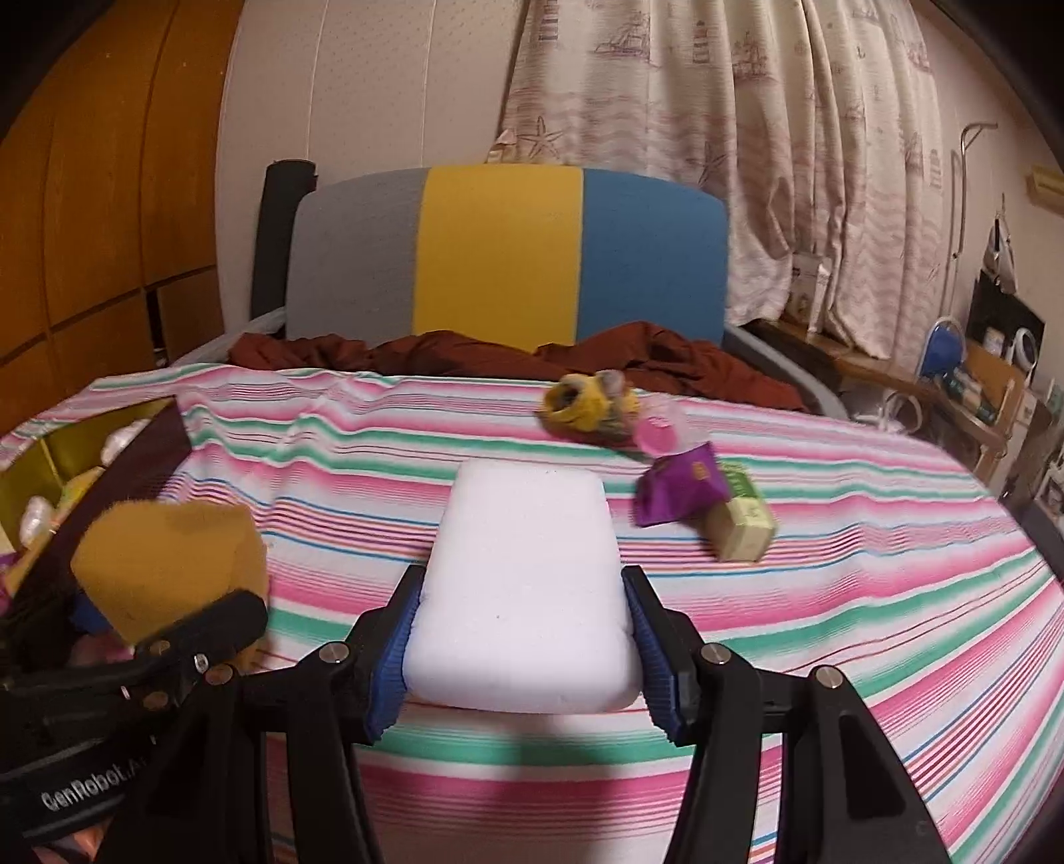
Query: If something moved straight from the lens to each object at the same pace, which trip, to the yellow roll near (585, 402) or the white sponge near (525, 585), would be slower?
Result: the yellow roll
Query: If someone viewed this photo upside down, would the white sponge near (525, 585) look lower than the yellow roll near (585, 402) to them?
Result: no
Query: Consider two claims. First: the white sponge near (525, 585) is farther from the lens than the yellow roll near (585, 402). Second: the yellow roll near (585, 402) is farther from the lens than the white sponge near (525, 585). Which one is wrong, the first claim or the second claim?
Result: the first claim
